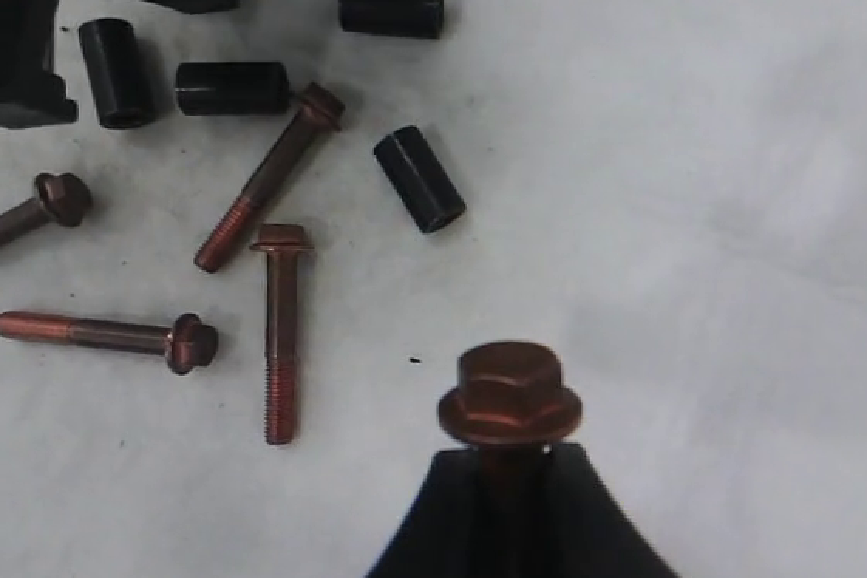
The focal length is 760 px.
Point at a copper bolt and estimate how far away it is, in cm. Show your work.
Pixel: (320, 110)
Opposite edges: (217, 270), (331, 93)
Size in pixels = √((331 - 217)² + (270 - 93)²) = 211 px
True size ≈ 7.2 cm
Depth = focal length · true size / size in pixels = 760 · 7.2 / 211 = 25.9 cm
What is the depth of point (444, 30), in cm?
27.0
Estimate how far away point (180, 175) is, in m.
0.27
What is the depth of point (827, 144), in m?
0.26
